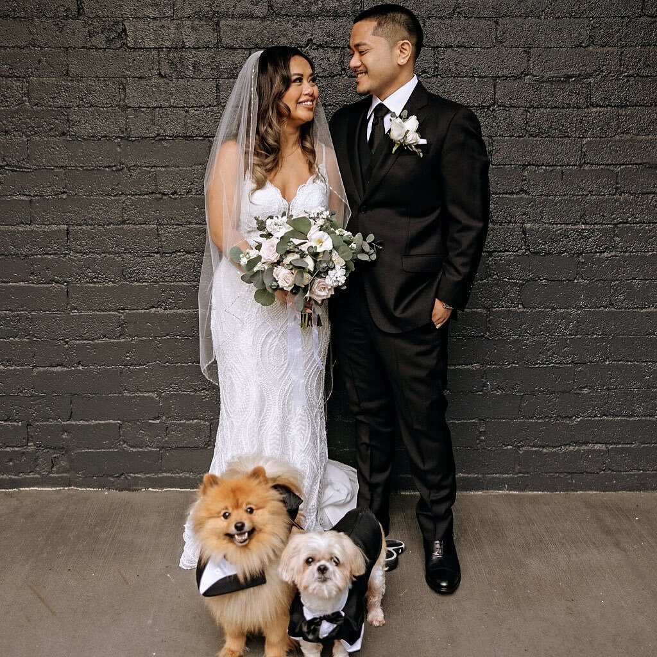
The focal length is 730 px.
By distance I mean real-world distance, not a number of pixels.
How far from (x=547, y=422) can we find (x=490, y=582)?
1.08 meters

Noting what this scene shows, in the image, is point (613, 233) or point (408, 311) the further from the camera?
point (613, 233)

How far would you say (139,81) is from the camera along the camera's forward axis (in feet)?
11.8

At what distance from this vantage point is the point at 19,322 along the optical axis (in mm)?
3812

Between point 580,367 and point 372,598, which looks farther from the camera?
point 580,367

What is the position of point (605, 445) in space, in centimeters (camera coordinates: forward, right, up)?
(396, 151, -64)

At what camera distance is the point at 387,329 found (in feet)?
10.3

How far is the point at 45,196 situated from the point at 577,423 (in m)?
3.05

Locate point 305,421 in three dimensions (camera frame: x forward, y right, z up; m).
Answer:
(3.28, -0.10, -0.42)

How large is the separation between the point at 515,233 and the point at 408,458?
128 cm

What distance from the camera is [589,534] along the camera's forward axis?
354 cm

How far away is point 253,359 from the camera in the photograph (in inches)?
125

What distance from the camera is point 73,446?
12.9ft

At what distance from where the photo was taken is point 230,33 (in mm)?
3549

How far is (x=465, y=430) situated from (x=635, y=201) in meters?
1.48

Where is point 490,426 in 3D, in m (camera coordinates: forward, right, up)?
(3.93, 0.88, -0.53)

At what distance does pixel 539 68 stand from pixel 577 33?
24cm

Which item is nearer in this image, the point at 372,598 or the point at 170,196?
the point at 372,598

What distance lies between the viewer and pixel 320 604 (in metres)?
2.50

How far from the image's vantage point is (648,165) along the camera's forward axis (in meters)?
3.68

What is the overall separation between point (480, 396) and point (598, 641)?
1416 millimetres
